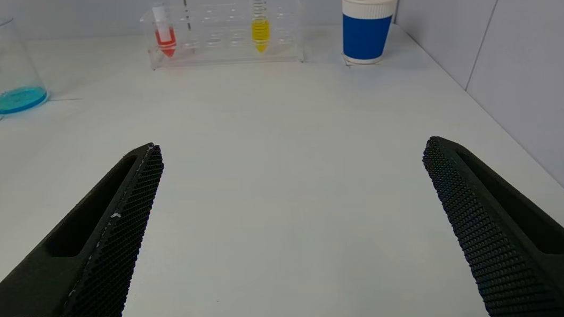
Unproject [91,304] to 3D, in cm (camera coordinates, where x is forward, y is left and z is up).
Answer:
(7.2, 4.1, -3.1)

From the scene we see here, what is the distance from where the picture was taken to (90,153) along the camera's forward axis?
364 millimetres

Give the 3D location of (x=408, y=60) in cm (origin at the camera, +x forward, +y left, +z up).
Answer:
(53.7, -19.1, 14.9)

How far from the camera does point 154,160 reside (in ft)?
0.385

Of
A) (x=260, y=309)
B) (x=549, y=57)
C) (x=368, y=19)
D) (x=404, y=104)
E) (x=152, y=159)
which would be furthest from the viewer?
(x=368, y=19)

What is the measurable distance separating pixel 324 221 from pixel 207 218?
9.8 centimetres

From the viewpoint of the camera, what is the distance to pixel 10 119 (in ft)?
1.383

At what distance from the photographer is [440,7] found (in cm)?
51.4

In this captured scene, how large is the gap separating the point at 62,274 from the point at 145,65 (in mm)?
536

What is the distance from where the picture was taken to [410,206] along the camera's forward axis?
297 millimetres

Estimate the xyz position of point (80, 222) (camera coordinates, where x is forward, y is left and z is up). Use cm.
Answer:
(8.5, 5.1, -1.6)

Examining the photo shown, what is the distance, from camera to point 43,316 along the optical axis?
62 millimetres

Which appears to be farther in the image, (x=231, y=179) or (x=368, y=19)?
(x=368, y=19)

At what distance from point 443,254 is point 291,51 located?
388 millimetres

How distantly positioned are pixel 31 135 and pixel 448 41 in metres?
0.552

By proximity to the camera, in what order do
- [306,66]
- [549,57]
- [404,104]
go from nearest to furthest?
1. [549,57]
2. [404,104]
3. [306,66]

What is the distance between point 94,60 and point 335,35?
418mm

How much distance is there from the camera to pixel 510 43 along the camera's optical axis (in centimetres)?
37.2

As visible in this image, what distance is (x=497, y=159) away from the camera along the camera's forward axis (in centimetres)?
34.8

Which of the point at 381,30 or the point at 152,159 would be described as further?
the point at 381,30

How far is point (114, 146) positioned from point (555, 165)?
434mm

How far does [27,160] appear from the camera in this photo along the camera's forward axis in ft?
1.166

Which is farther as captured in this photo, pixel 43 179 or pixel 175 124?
pixel 175 124
